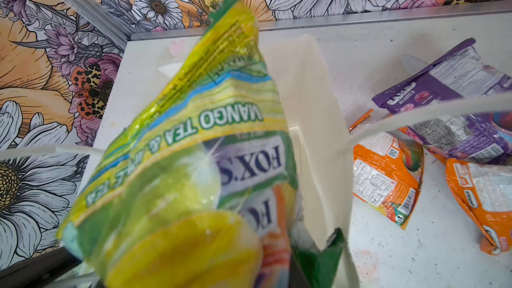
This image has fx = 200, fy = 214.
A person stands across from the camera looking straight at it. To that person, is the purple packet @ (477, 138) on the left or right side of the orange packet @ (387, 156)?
left
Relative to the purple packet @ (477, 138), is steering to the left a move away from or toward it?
away from
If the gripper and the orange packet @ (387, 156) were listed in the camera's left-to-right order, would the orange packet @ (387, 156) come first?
no
